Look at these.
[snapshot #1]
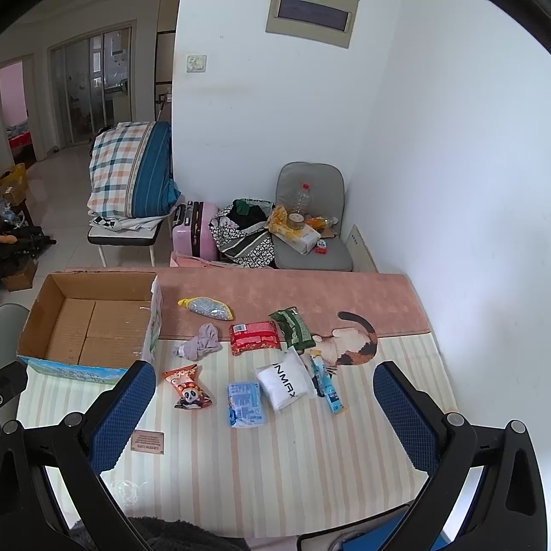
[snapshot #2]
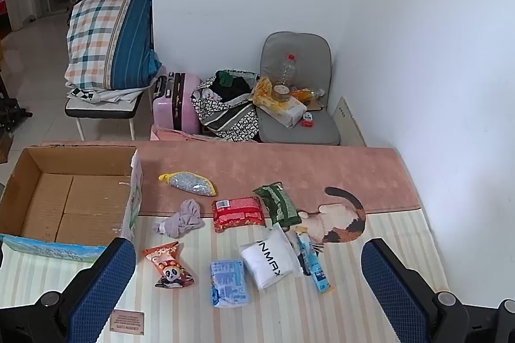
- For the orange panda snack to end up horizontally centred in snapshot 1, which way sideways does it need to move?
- right
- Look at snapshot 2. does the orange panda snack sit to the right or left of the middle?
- left
